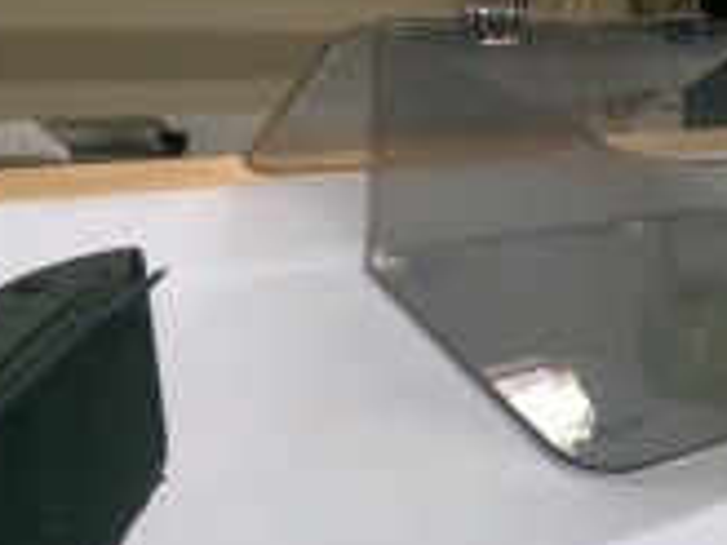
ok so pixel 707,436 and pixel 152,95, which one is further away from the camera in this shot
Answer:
Pixel 152,95.
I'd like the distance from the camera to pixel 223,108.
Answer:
155.3 cm.
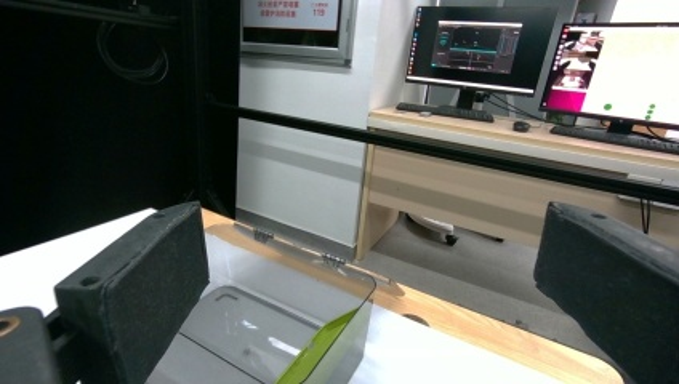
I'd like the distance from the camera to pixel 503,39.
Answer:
150.3 cm.
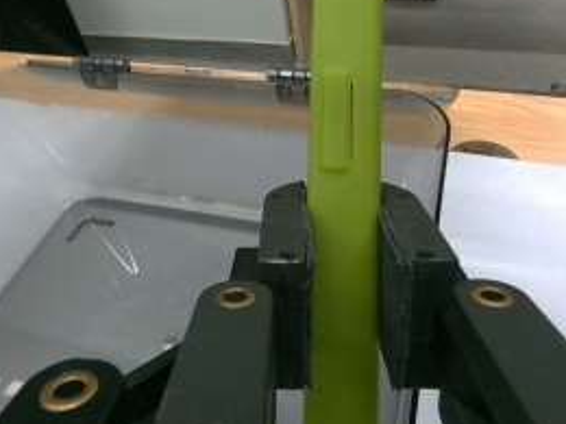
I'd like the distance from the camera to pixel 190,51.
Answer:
155.0 cm.
